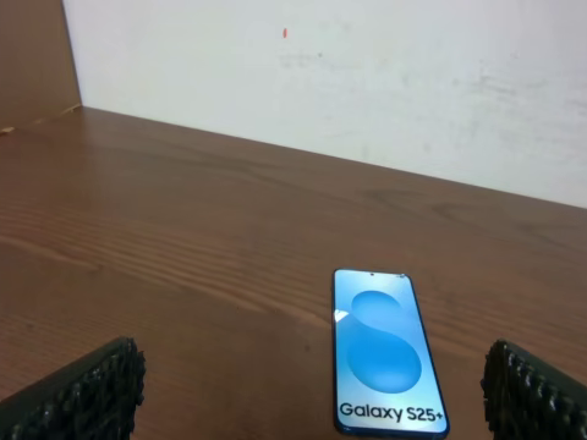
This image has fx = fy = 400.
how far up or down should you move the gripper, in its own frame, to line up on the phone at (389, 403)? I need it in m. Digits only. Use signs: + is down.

0.153

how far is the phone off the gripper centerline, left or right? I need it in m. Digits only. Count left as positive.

-0.049

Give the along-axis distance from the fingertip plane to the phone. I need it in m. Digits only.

0.112

